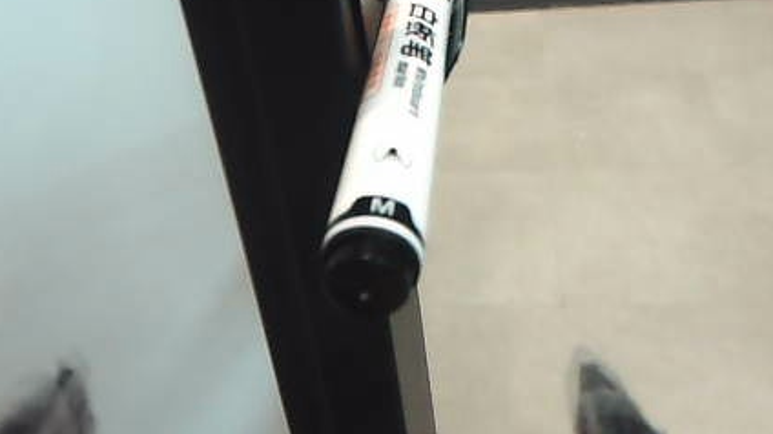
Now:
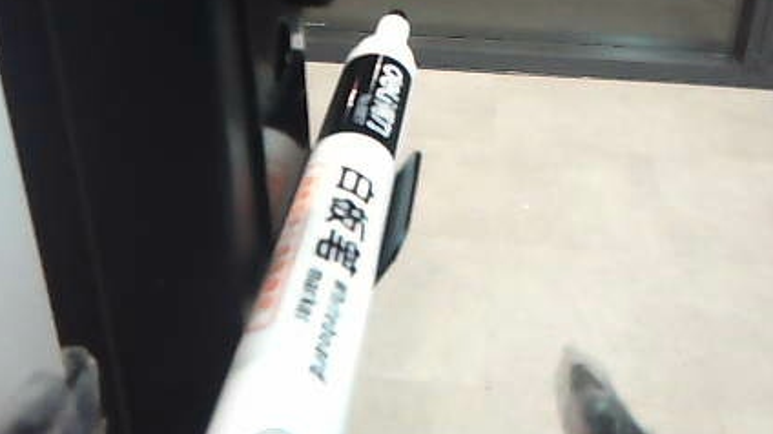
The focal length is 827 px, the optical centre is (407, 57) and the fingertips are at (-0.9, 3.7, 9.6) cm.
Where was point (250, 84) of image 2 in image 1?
out of view
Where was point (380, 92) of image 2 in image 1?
out of view
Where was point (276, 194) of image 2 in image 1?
[367, 25]
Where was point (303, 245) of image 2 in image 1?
[392, 49]
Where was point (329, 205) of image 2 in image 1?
[405, 26]
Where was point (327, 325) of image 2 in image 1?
[416, 90]
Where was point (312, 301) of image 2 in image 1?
[403, 78]
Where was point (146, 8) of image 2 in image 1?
out of view
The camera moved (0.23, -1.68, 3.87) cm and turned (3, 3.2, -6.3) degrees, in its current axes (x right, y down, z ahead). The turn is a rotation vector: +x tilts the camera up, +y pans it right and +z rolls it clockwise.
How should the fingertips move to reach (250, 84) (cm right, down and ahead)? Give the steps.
In image 1: out of view, so can't triangulate
Depth by eye ≈ 9.9 cm
Right of the camera = (x - centre x) × depth / focal length = (250 - 407) × 9.9 / 827 = -1.9 cm
Down from the camera = (y - centre y) × depth / focal length = (84 - 57) × 9.9 / 827 = 0.3 cm
Offset = (right, down, depth) - fingertips = (-1.9, 0.3, 9.9) - (-0.9, 3.7, 9.6) = (-1.0, -3.4, 0.3) cm
Would the fingertips close on that exact spot? no
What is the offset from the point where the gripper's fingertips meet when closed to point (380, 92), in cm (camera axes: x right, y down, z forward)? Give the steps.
In image 1: out of view, so can't triangulate
Depth by eye ≈ 14.2 cm
Right of the camera = (x - centre x) × depth / focal length = (380 - 407) × 14.2 / 827 = -0.5 cm
Down from the camera = (y - centre y) × depth / focal length = (92 - 57) × 14.2 / 827 = 0.6 cm
Offset = (right, down, depth) - fingertips = (-0.5, 0.6, 14.2) - (-0.9, 3.7, 9.6) = (0.4, -3.1, 4.6) cm
Would the fingertips close on that exact spot? no
